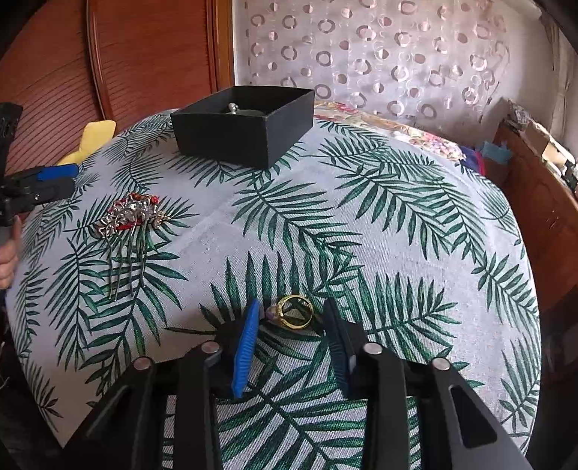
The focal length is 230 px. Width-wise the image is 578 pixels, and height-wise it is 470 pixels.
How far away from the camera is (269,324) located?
0.123m

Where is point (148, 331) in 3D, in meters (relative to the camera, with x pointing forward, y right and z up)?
(0.115, -0.088, -0.059)

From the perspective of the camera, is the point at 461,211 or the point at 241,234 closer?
the point at 241,234

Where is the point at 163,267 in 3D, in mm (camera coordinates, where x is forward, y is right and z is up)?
(147, -90, -22)

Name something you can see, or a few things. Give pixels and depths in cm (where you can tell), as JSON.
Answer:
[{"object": "wooden headboard", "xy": [143, 50]}, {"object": "black box", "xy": [244, 124], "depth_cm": 19.1}, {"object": "gold ring", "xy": [295, 311]}]

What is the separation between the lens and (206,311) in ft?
0.416

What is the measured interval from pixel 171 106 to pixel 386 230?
1215 mm

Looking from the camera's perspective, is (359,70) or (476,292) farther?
(359,70)

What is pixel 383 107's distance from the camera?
65.80 inches

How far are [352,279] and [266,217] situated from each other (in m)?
0.079

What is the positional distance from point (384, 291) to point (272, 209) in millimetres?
104

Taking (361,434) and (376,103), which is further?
(376,103)

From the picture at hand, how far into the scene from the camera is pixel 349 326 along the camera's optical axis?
0.094 metres

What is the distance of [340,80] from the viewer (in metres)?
1.648

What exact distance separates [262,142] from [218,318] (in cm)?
15.3

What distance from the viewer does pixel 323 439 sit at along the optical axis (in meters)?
0.079

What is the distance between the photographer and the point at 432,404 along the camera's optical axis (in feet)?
0.164

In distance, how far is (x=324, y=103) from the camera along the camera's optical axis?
1262 millimetres
